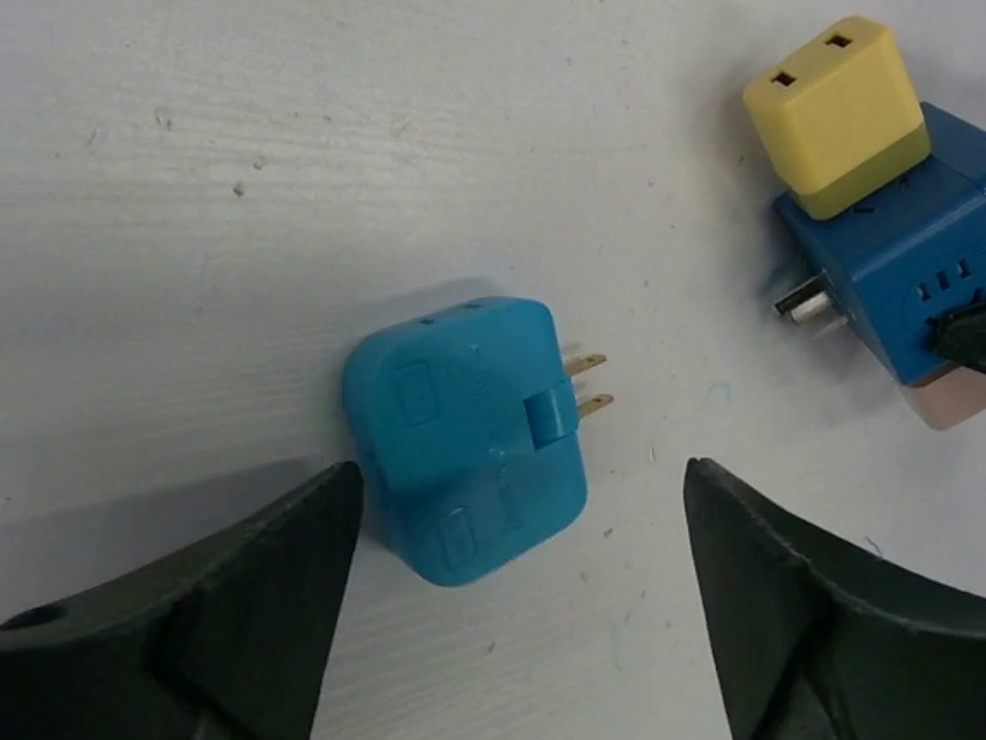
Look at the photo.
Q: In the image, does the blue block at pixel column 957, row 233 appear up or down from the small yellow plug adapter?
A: down
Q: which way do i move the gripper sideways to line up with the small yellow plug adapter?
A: right
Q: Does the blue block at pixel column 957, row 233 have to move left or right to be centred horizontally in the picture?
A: left
